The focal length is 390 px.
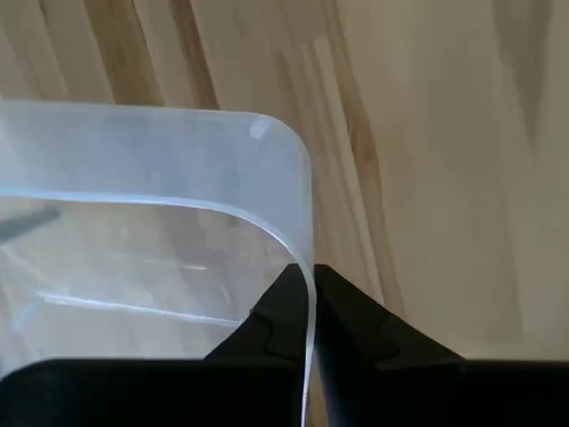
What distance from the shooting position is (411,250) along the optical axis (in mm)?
274

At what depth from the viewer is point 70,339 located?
220 mm

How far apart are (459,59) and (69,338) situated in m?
0.28

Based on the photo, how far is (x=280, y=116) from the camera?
0.28m

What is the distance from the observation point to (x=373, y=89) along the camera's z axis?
252mm

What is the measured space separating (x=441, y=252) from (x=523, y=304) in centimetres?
6.4

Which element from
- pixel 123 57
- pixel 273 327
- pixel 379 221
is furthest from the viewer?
pixel 123 57

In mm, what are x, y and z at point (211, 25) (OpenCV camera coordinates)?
(-52, -133, 272)

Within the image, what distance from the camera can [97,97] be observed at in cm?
31.6

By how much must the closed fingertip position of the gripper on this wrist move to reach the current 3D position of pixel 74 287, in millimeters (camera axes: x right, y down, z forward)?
(-127, 22, 104)

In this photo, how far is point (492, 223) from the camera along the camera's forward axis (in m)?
0.25

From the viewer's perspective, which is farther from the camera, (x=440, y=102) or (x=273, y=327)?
(x=440, y=102)

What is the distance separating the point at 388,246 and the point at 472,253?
5.6 centimetres

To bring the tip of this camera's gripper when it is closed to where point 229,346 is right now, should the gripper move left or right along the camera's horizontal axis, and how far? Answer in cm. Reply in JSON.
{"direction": "left", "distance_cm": 1.8}

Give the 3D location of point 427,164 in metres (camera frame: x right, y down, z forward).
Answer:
(0.094, -0.033, 0.255)

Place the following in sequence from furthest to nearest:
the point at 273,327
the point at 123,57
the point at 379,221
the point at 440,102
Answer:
the point at 123,57 → the point at 379,221 → the point at 440,102 → the point at 273,327

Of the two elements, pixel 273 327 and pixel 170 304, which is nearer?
pixel 273 327

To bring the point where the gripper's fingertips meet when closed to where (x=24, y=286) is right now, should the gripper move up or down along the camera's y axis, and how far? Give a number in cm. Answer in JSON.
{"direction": "down", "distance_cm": 2.1}

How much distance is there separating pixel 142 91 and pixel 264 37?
0.356ft

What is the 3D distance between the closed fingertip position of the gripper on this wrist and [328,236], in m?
0.18

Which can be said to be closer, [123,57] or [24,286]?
[24,286]

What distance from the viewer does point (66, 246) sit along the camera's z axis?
20.2cm

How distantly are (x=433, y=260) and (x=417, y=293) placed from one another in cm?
2.8

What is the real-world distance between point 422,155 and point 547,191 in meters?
0.08

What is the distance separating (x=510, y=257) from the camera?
0.26m

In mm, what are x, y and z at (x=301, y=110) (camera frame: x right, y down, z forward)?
(12, -72, 270)

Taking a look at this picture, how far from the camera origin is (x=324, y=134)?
0.884ft
